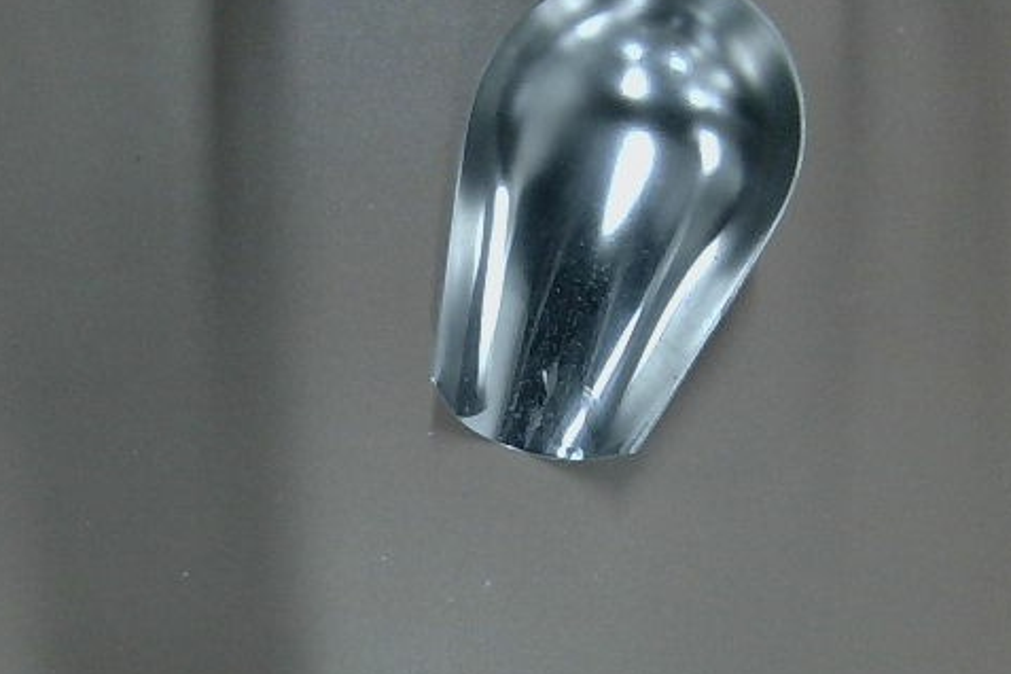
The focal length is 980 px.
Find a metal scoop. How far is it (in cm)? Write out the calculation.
Location: (636, 132)
Opposite edges: (463, 164), (773, 226)
Apparent size = sqrt((773 - 463)^2 + (226 - 164)^2) = 316 px
Actual size: about 9.6 cm
Distance = focal length * actual size / apparent size = 980 * 9.6 / 316 = 29.8 cm
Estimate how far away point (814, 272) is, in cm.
32.3
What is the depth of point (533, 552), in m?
0.327
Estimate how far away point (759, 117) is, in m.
0.289
